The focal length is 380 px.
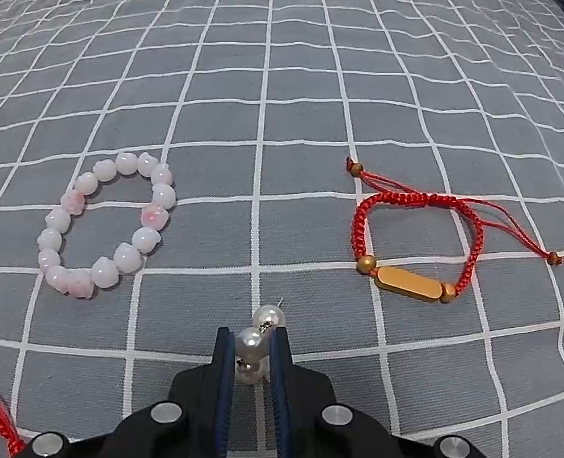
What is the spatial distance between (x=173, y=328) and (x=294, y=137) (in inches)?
4.66

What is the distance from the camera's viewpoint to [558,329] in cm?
14.7

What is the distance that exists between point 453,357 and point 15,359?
18.5cm

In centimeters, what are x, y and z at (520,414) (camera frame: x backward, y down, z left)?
(-12.7, 7.7, -10.5)

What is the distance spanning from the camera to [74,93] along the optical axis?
0.226 m

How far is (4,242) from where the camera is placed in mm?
158

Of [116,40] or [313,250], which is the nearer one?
[313,250]

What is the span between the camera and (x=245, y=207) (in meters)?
0.175

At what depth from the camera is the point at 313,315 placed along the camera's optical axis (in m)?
0.149

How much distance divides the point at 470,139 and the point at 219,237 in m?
0.164

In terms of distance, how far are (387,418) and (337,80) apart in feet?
0.661

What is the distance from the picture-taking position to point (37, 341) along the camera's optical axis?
13.2cm

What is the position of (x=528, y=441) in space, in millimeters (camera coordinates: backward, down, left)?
(-120, 89, -109)

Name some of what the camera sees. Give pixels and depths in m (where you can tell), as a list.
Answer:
- pink bead bracelet [110, 228]
- gold bar [409, 283]: 0.152 m

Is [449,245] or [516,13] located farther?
[516,13]

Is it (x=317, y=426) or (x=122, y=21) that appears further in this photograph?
(x=122, y=21)

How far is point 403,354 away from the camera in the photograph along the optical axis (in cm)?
14.1

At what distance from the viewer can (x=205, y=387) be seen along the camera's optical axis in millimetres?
80
